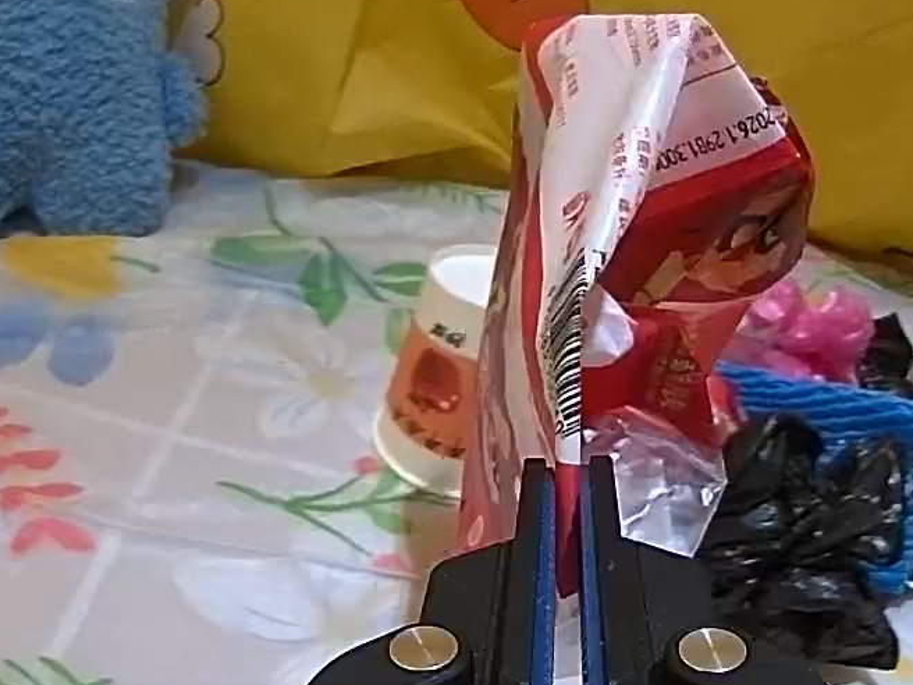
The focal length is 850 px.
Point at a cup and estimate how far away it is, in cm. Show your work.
Location: (419, 430)
Endpoints: (410, 482), (451, 246)
Size in the image = sqrt((451 - 410)^2 + (482 - 246)^2) = 240 px
True size ≈ 9.3 cm
Depth = focal length * true size / size in the image = 850 * 9.3 / 240 = 32.9 cm
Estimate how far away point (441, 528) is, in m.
0.302
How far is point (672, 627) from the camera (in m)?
0.082
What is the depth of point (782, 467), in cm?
26.5
